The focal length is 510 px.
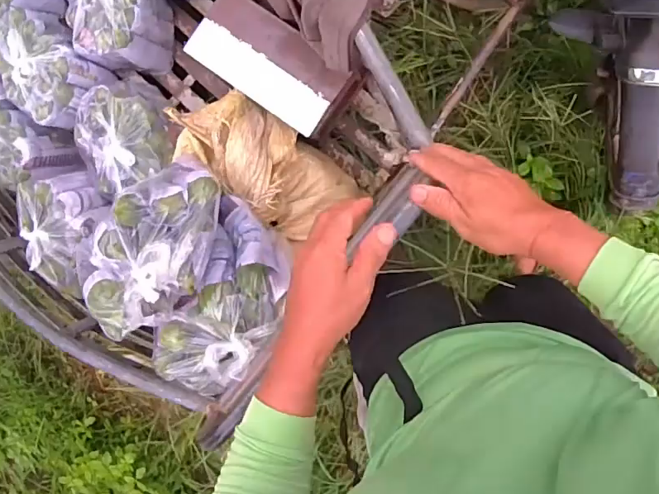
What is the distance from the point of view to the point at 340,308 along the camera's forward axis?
17.76 inches

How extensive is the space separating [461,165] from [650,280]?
8.35 inches

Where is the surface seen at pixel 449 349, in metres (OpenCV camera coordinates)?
(0.132, 0.118, 0.559)

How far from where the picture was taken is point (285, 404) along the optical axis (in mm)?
441

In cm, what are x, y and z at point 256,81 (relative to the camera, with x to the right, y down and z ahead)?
(-13.7, -29.0, 87.5)

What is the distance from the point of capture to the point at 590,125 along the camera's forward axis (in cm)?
106.7

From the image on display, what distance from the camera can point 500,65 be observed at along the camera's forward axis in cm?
108.3

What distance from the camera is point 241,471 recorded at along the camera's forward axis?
43.2 centimetres

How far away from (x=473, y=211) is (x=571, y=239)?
9.6cm

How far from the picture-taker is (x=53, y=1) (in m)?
0.99

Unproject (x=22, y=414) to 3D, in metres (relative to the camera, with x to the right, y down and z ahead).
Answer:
(-1.058, 0.581, 1.425)

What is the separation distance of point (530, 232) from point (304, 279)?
208 mm

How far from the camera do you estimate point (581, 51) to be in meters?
0.95

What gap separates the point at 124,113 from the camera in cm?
88.7

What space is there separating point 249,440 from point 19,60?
2.782 feet

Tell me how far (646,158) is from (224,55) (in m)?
0.82

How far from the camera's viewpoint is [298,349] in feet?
1.47
